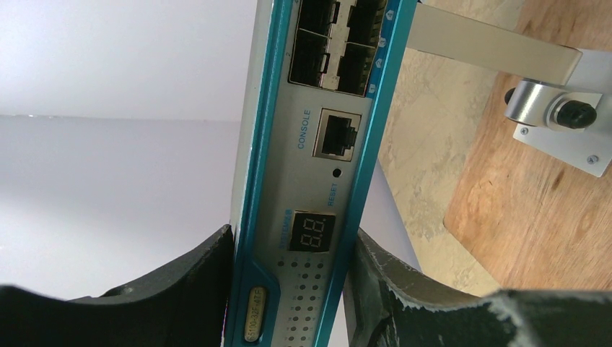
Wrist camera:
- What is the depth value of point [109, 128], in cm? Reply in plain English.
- From the lens, point [109, 128] is about 64.0 centimetres away.
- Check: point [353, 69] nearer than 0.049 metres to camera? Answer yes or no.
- no
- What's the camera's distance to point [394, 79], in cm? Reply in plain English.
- Point [394, 79] lies at roughly 9.6 centimetres from the camera.
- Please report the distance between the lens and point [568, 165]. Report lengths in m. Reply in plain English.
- Point [568, 165] appears at a camera distance of 0.299 metres.
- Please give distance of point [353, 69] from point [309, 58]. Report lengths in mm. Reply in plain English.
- distance from point [353, 69] to point [309, 58] is roughly 14 millimetres
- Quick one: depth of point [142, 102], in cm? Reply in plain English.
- From the lens, point [142, 102] is about 63.9 centimetres away.
